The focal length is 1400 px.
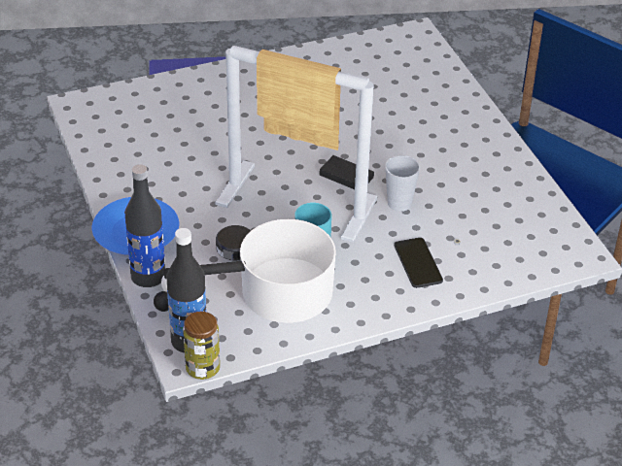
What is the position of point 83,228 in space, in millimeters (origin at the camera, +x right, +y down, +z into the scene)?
(-725, -14, 4467)

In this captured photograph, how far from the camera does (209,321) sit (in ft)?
9.051

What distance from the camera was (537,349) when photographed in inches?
162.33

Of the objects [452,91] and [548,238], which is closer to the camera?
[548,238]

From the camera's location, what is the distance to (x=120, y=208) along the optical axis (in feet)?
10.430

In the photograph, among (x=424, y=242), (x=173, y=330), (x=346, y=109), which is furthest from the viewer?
(x=346, y=109)

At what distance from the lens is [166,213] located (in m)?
3.166

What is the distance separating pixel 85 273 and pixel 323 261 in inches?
57.96

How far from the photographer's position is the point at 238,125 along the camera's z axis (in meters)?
3.132

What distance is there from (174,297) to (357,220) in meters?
0.561

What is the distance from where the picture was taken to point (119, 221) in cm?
316.0

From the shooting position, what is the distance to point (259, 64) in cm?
297.9

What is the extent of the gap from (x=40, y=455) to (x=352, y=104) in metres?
1.282

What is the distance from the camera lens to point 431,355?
4.096 m

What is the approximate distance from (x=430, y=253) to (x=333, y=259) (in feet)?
0.905

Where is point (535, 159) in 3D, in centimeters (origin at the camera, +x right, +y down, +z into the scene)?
(53.5, -17.5, 335.4)

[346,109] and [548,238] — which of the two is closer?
[548,238]
